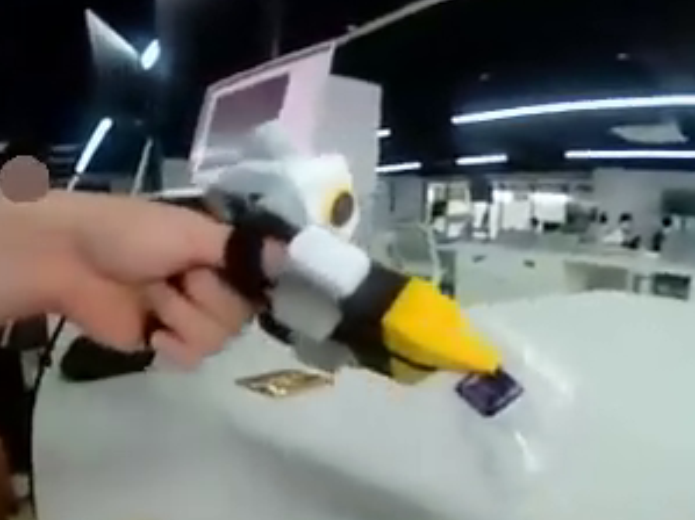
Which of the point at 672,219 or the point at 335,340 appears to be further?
the point at 672,219

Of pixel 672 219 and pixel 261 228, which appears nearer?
pixel 261 228

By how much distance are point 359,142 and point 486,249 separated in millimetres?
2537

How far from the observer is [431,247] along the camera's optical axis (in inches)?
143.93

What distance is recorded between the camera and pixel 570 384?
373 mm

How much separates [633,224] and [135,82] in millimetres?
4932

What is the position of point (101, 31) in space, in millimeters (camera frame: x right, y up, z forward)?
(-815, 747, 1301)

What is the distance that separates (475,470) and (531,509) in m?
0.048

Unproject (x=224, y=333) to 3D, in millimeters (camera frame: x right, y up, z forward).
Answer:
(-62, -34, 235)

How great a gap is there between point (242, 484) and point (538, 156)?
5.597m

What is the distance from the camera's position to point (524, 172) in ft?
17.329

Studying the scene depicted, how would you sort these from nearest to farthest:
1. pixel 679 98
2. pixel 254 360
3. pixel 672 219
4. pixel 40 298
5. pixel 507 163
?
1. pixel 40 298
2. pixel 254 360
3. pixel 679 98
4. pixel 672 219
5. pixel 507 163

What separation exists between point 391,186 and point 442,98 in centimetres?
126.4

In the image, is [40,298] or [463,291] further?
[463,291]

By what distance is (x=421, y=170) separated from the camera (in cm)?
582.7

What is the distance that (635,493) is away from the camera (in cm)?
19.0

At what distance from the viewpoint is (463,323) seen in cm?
19.1

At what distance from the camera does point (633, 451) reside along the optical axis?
23.6 centimetres

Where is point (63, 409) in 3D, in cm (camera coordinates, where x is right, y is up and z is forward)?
(-22.9, -10.6, 32.6)

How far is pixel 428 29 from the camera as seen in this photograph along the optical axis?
4266 mm

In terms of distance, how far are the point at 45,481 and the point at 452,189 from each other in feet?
18.363

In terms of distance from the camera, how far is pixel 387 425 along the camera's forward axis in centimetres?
30.5

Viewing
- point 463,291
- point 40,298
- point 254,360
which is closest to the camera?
point 40,298
